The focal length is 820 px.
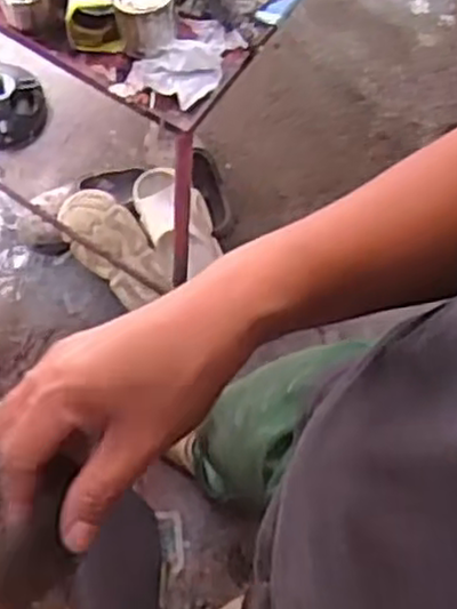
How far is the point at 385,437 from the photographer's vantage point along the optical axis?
0.41 meters

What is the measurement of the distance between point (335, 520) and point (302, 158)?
1.44 m

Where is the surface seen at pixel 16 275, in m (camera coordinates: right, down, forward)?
(-0.420, -0.058, 1.601)

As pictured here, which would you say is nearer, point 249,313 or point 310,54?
point 249,313

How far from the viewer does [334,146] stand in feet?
5.93

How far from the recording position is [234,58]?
3.190ft

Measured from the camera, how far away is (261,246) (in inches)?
16.96

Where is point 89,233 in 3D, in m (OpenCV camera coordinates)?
(-0.266, -0.137, 1.540)

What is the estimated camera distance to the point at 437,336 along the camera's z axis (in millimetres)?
400

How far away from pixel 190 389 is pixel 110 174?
52.06 inches

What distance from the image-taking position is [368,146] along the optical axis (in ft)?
5.96

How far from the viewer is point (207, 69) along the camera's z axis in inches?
37.69

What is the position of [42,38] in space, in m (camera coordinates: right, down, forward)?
(-0.235, -0.336, 0.988)

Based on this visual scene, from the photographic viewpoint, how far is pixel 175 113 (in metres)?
0.94

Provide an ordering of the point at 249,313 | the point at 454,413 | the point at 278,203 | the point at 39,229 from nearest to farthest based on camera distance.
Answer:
the point at 454,413 < the point at 249,313 < the point at 39,229 < the point at 278,203

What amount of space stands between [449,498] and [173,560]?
1136mm

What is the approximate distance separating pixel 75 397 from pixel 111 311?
131.0cm

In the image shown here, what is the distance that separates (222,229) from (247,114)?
309 millimetres

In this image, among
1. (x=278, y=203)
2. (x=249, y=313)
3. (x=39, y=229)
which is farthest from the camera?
(x=278, y=203)

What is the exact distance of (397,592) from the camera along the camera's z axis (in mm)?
383

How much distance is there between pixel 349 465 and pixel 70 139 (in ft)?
4.73

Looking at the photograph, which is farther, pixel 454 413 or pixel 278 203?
pixel 278 203
